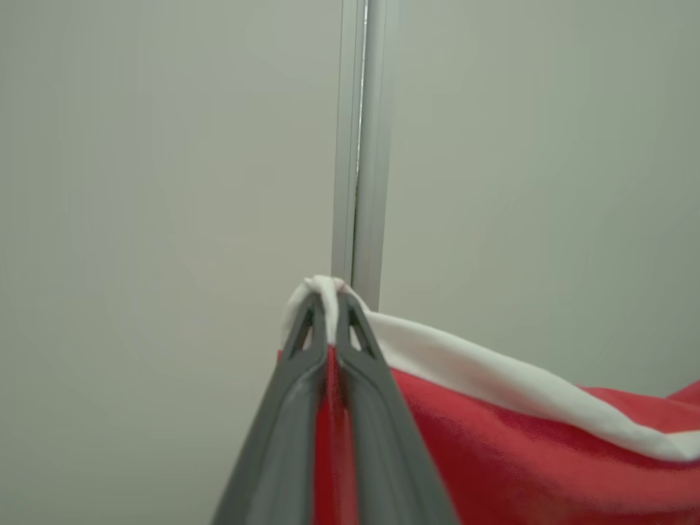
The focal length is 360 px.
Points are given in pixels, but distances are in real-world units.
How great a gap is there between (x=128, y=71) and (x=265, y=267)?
24.4 centimetres

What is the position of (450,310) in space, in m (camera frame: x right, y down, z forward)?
(0.158, 0.075, 0.559)

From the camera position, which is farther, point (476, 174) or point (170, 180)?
point (476, 174)

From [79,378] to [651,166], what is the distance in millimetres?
930

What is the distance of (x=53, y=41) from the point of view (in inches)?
12.60

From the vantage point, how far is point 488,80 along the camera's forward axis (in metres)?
0.511

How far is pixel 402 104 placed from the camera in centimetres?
47.3

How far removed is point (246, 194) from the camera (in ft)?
1.355

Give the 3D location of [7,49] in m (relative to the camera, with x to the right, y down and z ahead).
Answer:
(-0.311, -0.195, 0.306)

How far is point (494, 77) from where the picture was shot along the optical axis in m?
0.514

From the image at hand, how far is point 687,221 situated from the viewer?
70.8 centimetres

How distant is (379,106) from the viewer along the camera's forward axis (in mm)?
462

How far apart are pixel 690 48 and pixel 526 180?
1.341 ft

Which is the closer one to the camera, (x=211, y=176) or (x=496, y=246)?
(x=211, y=176)

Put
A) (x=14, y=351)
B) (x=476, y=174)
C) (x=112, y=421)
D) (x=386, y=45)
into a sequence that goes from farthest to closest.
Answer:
(x=476, y=174) > (x=386, y=45) > (x=112, y=421) > (x=14, y=351)

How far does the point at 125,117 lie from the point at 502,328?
1.977ft

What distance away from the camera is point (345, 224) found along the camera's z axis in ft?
1.549

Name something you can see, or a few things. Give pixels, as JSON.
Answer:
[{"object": "red garment", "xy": [528, 453]}]
